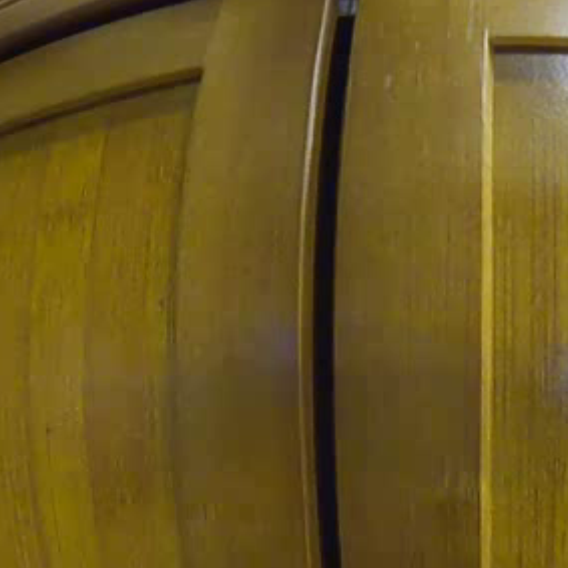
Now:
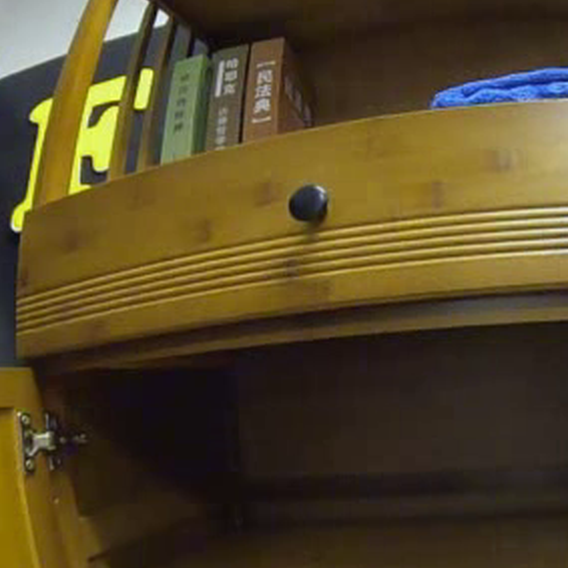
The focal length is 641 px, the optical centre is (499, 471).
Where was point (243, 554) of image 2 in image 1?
hidden
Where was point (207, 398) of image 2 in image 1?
hidden
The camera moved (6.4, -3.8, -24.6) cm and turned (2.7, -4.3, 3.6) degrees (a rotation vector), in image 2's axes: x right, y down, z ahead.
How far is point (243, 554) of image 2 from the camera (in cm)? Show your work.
In image 1: hidden, so can't triangulate
Depth by eye ~ 59.4 cm
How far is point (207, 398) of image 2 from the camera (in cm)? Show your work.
In image 1: hidden, so can't triangulate
Depth by eye ~ 68.4 cm
